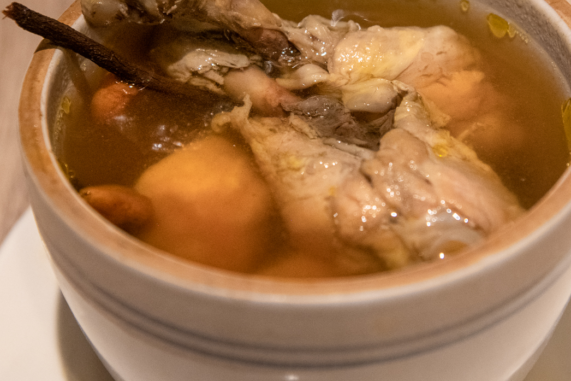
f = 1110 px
Q: In this picture, how far from the camera is the chicken piece at <375, 187>? In cm, please.
A: 21.4 centimetres.
Q: Which one is closer up, the dried herb root or the spot at <528, 234>?
A: The spot at <528, 234>.
Q: Need depth of the spot at <434, 327> from the camera. In cm, please.
A: 18.4 centimetres.
Q: Range to the spot at <154, 59>? In cm, please.
A: 25.2 centimetres.
Q: Camera distance of the spot at <362, 209>? In cm, please.
A: 21.2 centimetres.
